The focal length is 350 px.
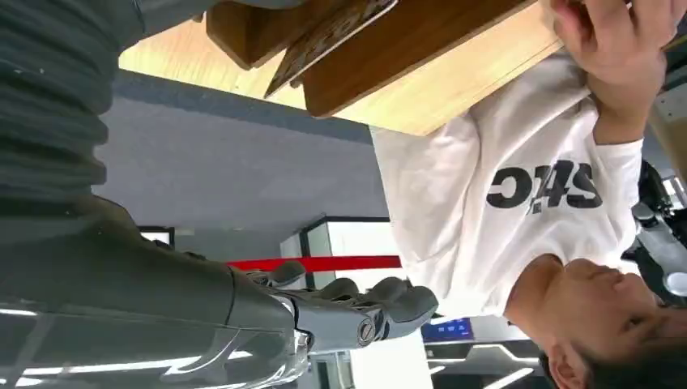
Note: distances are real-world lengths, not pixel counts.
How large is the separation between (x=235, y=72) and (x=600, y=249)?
593 mm

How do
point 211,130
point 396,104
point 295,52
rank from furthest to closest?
point 211,130
point 396,104
point 295,52

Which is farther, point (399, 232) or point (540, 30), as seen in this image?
point (399, 232)

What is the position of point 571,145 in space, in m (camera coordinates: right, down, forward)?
(0.348, -0.079, 0.532)

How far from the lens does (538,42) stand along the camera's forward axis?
363 millimetres

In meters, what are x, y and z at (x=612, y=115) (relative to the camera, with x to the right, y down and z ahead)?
(0.407, -0.124, 0.525)

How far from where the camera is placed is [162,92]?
137.4 centimetres

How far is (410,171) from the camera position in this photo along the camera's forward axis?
51.4cm

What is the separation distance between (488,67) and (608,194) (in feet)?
1.17

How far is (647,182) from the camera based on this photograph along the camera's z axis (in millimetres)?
1404

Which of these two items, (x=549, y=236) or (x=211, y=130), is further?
(x=211, y=130)

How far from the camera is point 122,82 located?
1276 mm

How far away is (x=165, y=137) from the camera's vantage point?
1.66 meters

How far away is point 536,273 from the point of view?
502 mm

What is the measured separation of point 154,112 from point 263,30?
1.55 m

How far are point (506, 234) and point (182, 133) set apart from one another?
62.14 inches

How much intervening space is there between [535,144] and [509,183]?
0.247 feet

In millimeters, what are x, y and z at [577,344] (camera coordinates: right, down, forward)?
(299, 189, 444)

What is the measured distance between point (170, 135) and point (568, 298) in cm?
169.1

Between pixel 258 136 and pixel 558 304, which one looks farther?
pixel 258 136

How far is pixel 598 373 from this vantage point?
41.8cm

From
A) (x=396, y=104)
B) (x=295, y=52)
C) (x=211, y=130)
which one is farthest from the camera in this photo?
(x=211, y=130)

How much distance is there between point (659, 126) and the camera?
6.379 feet
